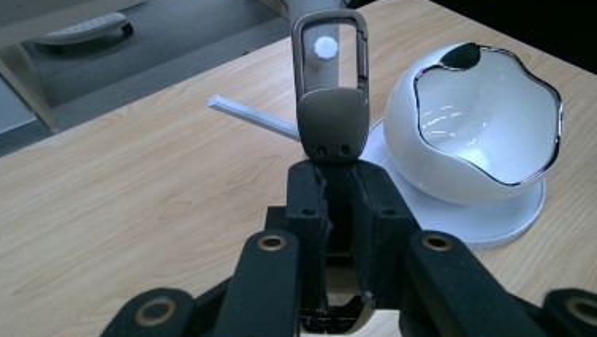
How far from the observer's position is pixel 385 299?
0.08 m

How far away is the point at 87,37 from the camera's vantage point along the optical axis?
1.58 metres

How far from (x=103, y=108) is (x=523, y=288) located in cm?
149.2

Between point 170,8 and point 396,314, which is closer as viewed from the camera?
point 396,314

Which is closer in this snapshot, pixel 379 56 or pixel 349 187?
pixel 349 187

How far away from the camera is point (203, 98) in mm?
429

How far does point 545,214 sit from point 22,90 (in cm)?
150.7

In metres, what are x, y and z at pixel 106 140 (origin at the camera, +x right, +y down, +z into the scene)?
(-0.219, -0.033, 0.392)

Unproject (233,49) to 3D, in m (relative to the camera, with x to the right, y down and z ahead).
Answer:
(-0.296, -0.543, 1.572)

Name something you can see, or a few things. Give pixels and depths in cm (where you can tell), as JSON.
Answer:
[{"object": "white egg-shaped bowl", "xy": [477, 122], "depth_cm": 32.2}, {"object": "small white peg", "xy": [325, 46]}, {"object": "brown-grey metal carabiner clip", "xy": [330, 98], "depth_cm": 11.0}]

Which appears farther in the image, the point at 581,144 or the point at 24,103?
the point at 24,103

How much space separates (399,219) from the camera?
0.08m

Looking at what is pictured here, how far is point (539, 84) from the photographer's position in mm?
277

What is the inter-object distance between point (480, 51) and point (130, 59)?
165.0 cm

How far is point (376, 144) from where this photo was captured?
0.35 m

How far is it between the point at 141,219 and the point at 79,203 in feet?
0.23

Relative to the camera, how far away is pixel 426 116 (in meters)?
0.32

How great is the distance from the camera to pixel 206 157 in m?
0.37
